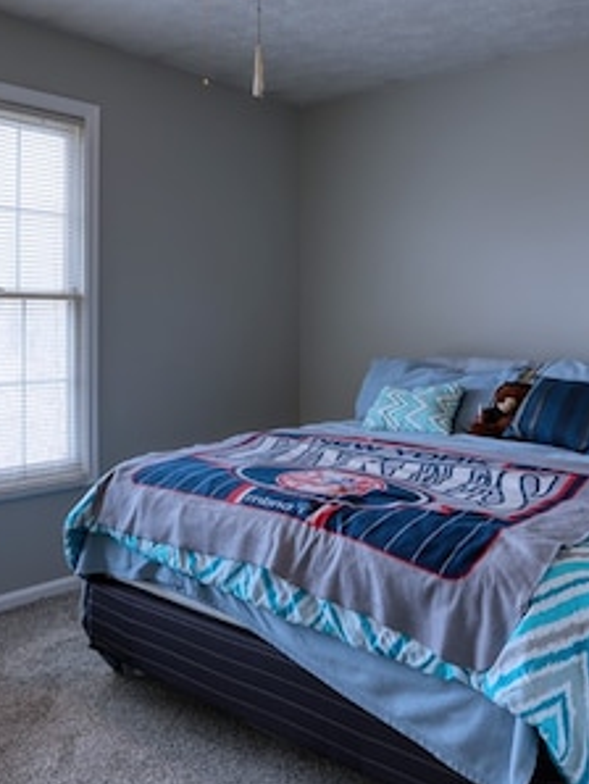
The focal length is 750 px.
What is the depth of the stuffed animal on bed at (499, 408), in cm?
327.3
